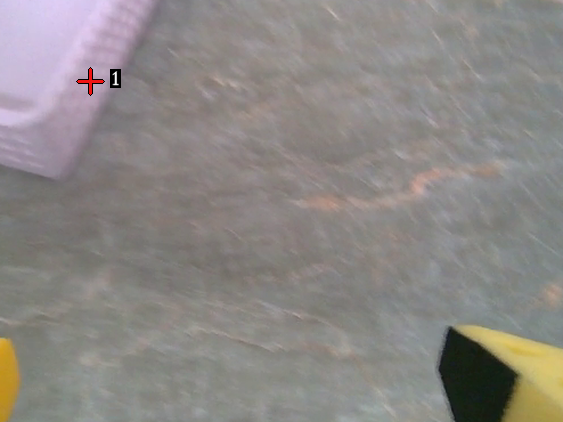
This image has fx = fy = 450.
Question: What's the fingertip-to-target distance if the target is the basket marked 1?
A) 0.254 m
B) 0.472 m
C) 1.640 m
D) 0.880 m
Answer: A

